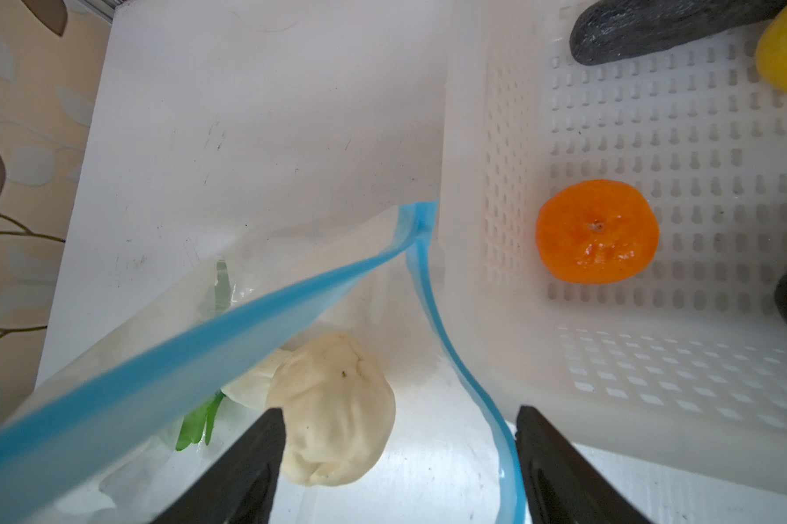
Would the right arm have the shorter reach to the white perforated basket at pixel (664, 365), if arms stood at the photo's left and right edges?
yes

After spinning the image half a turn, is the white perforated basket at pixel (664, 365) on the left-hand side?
yes

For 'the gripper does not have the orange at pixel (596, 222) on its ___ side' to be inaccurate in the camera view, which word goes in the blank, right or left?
right

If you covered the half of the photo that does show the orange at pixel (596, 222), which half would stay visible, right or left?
left

